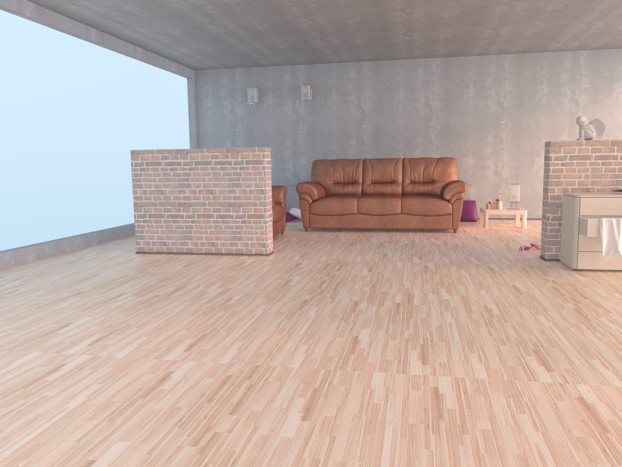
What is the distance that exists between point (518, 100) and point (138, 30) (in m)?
5.43

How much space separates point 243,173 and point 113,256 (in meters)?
1.56

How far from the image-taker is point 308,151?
28.8ft

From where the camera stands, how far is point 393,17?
19.3 feet

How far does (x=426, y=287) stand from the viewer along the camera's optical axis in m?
3.86

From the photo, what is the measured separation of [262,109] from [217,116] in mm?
794

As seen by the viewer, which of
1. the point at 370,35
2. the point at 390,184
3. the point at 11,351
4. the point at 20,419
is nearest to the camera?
the point at 20,419

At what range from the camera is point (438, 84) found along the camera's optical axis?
826cm

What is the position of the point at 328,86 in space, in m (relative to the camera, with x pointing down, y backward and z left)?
(-2.34, -8.58, -0.29)

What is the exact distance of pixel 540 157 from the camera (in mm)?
8112

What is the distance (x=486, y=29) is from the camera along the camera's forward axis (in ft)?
21.3

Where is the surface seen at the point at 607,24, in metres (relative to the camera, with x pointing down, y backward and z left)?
(-2.46, -6.35, -3.50)

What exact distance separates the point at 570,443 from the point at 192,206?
14.1 ft

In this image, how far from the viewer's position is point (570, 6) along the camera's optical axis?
18.4ft

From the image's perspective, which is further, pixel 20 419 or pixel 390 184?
pixel 390 184

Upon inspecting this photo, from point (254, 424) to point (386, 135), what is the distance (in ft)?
23.4

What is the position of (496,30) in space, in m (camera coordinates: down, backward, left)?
(-2.47, -6.54, -2.25)

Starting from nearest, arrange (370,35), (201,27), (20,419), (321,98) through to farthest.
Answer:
(20,419), (201,27), (370,35), (321,98)

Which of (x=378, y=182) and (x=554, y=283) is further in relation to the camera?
(x=378, y=182)

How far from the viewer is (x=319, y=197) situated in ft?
23.8

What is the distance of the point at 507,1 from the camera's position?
17.6 feet

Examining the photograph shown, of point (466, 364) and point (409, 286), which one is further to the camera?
point (409, 286)

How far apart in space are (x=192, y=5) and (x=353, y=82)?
3653 millimetres
